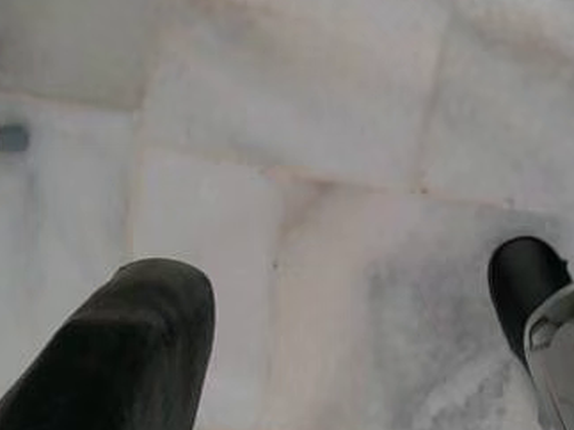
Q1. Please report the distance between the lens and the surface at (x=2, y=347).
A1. 714 mm

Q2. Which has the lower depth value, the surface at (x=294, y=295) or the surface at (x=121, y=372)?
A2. the surface at (x=121, y=372)

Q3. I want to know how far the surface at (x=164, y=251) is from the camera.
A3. 684 mm

